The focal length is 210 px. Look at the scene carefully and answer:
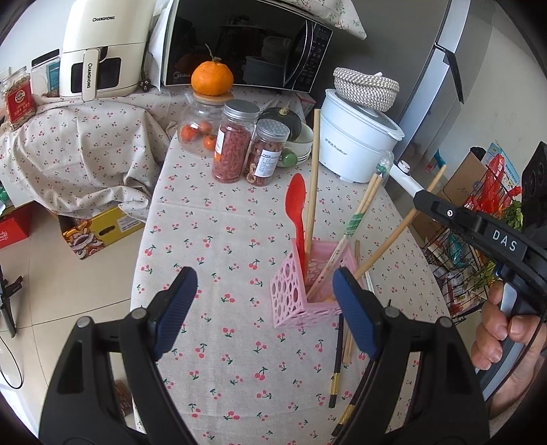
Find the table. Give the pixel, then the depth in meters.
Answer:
(219,246), 0.297 meters

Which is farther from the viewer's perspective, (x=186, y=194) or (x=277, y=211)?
(x=277, y=211)

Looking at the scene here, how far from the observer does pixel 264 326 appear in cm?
23.9

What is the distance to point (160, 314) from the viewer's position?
70mm

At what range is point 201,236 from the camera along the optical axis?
11.73 inches

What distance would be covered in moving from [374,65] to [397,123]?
0.739 feet

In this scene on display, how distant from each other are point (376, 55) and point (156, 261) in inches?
33.05

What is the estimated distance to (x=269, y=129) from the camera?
12.95 inches

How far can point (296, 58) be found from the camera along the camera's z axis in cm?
46.3

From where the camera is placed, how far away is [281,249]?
0.326 metres

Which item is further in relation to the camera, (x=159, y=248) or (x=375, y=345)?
(x=159, y=248)

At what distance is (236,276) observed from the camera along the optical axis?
0.904 ft

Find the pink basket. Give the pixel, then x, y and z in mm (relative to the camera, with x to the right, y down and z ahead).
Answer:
(291, 294), at (28, 83, 207)

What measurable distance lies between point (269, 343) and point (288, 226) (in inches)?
7.78

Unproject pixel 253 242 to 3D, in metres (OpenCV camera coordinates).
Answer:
(-0.017, 0.041, 0.319)

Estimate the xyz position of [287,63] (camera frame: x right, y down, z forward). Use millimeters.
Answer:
(64, -418, 470)

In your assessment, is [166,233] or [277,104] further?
[277,104]

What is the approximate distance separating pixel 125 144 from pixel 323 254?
48.7 cm

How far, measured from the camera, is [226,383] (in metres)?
0.177
